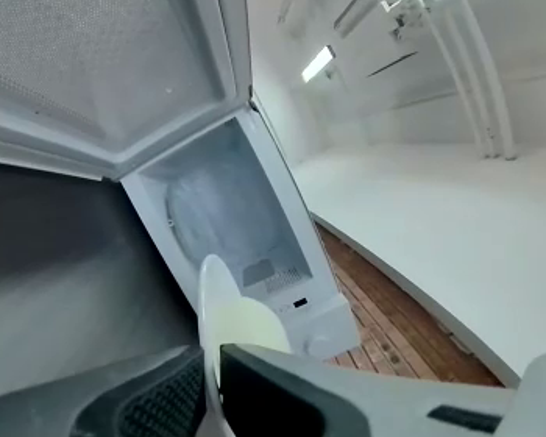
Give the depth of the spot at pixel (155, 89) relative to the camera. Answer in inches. 7.8 in
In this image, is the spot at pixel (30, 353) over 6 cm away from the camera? yep
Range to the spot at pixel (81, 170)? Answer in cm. 22.6 cm
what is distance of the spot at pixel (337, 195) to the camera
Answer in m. 2.386 m
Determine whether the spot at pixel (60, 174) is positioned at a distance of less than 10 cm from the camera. nope
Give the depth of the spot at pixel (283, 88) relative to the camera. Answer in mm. 4740 mm
